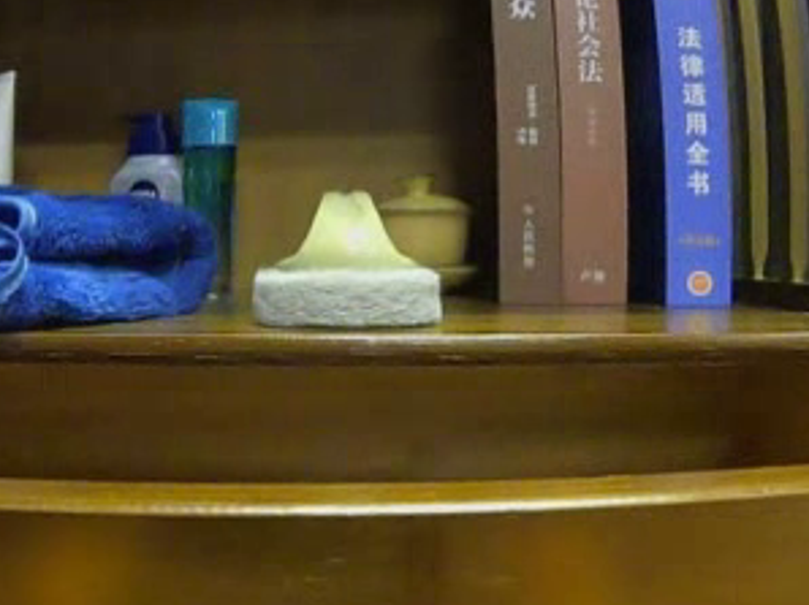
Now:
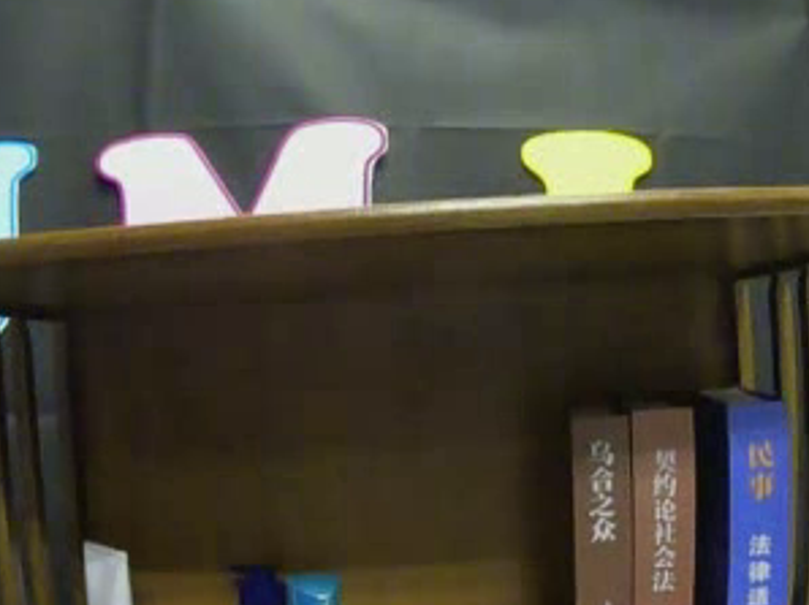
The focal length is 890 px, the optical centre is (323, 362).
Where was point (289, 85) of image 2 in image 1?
out of view
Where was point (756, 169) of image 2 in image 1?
out of view
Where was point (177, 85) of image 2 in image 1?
out of view
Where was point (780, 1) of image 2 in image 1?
out of view
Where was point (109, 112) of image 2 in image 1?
out of view
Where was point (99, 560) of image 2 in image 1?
out of view
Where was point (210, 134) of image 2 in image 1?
out of view
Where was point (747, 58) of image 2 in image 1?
out of view
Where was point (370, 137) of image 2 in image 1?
out of view
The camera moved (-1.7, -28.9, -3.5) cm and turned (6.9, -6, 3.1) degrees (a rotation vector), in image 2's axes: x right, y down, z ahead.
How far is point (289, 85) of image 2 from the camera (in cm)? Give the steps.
In image 1: out of view, so can't triangulate
Depth ≈ 102.9 cm
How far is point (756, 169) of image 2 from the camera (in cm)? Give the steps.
In image 1: out of view, so can't triangulate
Depth ≈ 99.7 cm
